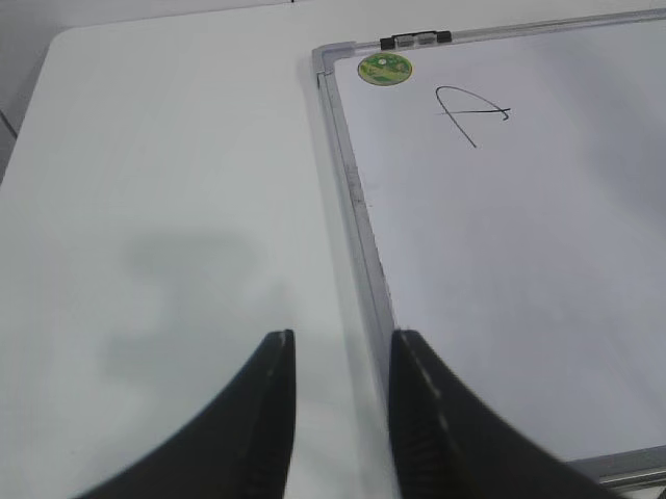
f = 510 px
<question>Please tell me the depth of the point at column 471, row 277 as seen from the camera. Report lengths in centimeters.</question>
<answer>Close to 36.9 cm.</answer>
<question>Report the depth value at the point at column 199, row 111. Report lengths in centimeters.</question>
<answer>Approximately 49.0 cm.</answer>
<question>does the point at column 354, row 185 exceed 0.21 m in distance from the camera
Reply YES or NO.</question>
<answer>YES</answer>
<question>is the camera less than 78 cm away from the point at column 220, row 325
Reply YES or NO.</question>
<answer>YES</answer>
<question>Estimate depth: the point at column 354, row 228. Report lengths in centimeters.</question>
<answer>That's 39.8 cm.</answer>
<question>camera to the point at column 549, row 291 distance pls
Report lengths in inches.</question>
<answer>Roughly 14.2 in.</answer>
